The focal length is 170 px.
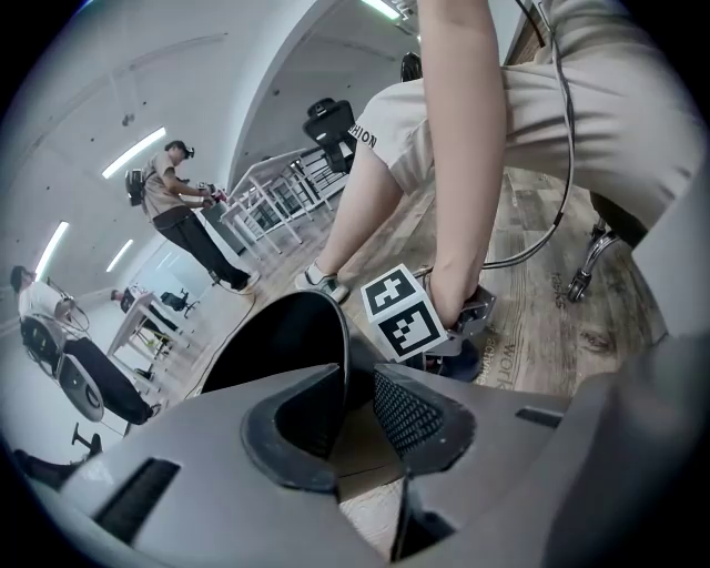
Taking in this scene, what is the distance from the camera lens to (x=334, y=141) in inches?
56.57

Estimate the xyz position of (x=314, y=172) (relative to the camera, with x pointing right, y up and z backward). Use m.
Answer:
(-0.720, 1.902, -2.521)

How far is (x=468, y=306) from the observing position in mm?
190

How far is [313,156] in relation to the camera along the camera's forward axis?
7.773ft

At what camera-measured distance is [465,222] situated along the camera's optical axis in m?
0.151

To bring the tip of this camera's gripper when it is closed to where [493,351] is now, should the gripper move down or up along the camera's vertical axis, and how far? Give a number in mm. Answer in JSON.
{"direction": "down", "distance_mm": 69}

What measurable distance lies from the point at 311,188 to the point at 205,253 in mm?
2083

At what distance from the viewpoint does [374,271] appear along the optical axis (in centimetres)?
60.3

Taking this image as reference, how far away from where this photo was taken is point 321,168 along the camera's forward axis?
2521 millimetres

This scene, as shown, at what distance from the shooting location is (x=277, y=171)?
1.513 m

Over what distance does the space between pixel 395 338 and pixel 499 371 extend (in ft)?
0.745

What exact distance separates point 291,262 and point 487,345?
4.201 feet

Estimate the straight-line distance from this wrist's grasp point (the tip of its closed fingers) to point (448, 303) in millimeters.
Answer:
118

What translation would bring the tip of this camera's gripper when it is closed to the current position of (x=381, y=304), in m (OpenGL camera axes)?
(0.017, 0.032, -0.061)

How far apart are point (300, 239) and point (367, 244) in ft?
3.342

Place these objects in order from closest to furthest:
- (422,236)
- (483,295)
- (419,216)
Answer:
(483,295), (422,236), (419,216)

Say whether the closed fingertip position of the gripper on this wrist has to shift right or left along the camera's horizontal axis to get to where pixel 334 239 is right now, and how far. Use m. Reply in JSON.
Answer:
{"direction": "left", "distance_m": 0.070}

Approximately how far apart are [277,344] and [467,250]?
9.99 inches

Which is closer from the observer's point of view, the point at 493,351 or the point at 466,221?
the point at 466,221

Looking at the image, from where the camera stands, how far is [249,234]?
13.601 ft

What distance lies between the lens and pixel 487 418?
0.137 feet

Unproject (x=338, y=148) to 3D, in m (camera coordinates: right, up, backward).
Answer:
(-0.188, 1.441, -1.494)

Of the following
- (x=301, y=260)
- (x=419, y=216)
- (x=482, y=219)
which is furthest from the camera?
(x=301, y=260)

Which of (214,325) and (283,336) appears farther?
(214,325)

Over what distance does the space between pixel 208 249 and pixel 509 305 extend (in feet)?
5.575

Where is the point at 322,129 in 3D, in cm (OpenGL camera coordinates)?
(-34.3, 154.2, -130.6)
